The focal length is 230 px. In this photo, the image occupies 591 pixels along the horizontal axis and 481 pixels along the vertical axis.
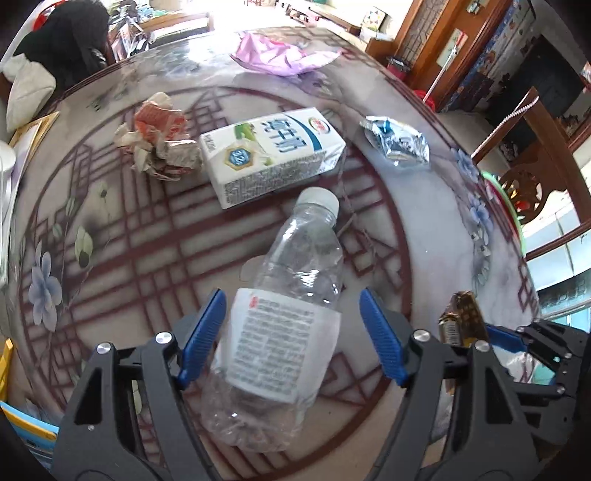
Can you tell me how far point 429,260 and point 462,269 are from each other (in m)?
0.053

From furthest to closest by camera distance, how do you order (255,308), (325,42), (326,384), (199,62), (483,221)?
(325,42)
(199,62)
(483,221)
(326,384)
(255,308)

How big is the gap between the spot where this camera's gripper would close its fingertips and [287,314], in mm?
30

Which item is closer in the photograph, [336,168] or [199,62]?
[336,168]

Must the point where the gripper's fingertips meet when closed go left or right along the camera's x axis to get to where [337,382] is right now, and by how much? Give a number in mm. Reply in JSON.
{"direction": "right", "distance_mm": 32}

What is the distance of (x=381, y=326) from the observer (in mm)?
85

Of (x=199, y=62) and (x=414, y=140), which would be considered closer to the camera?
(x=414, y=140)

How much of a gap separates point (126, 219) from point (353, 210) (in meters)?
0.202

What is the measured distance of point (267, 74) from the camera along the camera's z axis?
26.4 centimetres

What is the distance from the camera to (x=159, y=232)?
16.0 cm

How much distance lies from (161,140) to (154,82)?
0.201 meters

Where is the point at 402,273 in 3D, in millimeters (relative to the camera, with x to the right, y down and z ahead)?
(94, 36, 180)

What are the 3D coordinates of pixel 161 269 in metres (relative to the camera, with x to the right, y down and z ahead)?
(-0.100, 0.028, 0.149)

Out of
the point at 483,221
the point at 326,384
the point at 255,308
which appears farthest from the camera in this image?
the point at 483,221

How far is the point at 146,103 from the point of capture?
0.441ft

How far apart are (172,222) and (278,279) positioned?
10.9cm

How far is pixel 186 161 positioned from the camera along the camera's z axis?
6.13 inches

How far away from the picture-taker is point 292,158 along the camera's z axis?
0.159 meters

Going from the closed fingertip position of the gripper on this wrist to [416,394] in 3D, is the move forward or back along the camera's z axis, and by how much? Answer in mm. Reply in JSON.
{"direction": "back", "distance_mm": 85}

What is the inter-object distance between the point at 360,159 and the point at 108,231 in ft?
0.835

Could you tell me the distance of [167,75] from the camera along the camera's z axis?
243 mm

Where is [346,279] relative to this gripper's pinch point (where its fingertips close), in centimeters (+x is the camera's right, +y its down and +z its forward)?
(4.1, 0.2, 4.0)

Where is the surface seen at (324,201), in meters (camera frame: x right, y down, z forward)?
(0.022, -0.022, 0.158)

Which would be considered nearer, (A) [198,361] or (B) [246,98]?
(A) [198,361]

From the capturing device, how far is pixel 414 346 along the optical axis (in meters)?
0.068

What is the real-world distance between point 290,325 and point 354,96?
0.304 metres

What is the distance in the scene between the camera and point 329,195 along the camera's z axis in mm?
163
